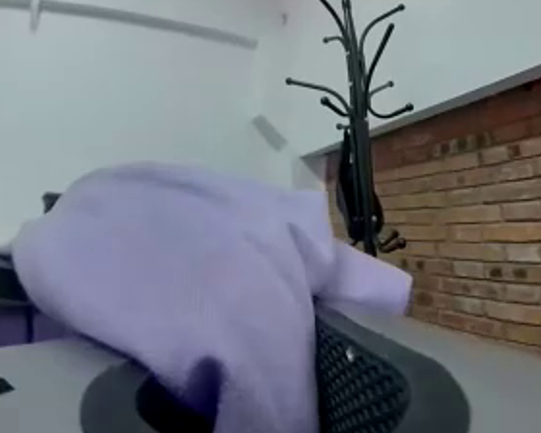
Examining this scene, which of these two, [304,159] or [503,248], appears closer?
[503,248]

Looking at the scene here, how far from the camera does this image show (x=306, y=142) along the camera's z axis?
4.581ft

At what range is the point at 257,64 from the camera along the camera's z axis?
1.502 metres

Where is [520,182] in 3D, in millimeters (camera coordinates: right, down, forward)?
(697, -65, 663)

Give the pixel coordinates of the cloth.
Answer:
(211,325)

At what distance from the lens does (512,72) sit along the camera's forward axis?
532mm

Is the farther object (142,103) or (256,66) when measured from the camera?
(256,66)

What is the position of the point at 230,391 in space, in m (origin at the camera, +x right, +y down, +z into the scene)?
(-0.011, 0.050, 0.079)

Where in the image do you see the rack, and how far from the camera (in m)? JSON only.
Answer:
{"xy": [358, 120], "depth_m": 0.670}

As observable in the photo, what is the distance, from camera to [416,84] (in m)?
0.805

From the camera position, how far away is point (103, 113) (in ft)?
3.945

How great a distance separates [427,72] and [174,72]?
1195mm

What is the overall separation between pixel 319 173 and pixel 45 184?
4.368 feet

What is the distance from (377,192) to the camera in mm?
1186

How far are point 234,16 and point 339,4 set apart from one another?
0.655m

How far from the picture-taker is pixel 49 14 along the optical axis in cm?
104.0

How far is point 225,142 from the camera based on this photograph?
4.803 ft

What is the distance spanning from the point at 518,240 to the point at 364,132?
546mm

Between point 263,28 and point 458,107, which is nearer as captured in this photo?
point 458,107
